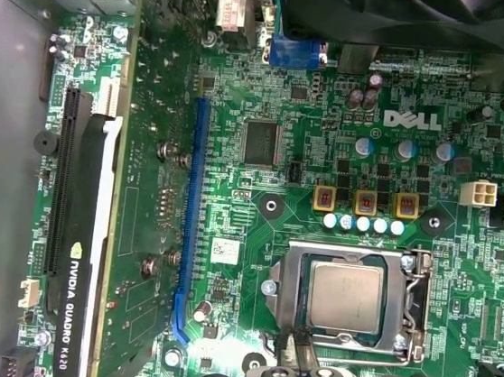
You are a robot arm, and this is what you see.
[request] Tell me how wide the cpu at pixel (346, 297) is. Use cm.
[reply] I'd put it at 3.2 centimeters.
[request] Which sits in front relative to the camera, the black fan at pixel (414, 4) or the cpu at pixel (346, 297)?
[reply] The nearer one is the black fan.
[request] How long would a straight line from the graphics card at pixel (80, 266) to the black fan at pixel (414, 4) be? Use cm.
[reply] Just about 12.7 centimeters.
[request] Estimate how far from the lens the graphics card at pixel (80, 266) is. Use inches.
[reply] 4.0 inches, roughly.
